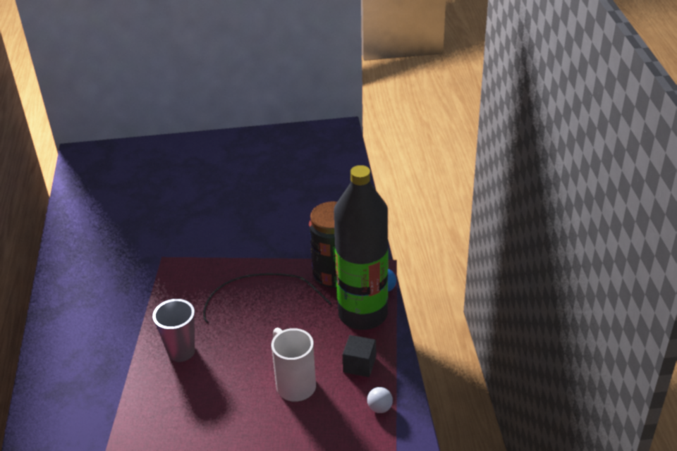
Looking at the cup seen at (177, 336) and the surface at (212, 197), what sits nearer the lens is the cup seen at (177, 336).
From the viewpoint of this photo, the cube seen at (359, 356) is 151 centimetres away.
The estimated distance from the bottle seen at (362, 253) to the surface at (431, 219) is 145 centimetres.
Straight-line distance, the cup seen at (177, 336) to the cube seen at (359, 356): 30 centimetres.
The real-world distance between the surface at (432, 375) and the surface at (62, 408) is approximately 116 centimetres.
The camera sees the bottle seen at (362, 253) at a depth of 150 centimetres.
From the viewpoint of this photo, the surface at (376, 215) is 147 centimetres away.
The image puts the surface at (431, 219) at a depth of 292 centimetres.
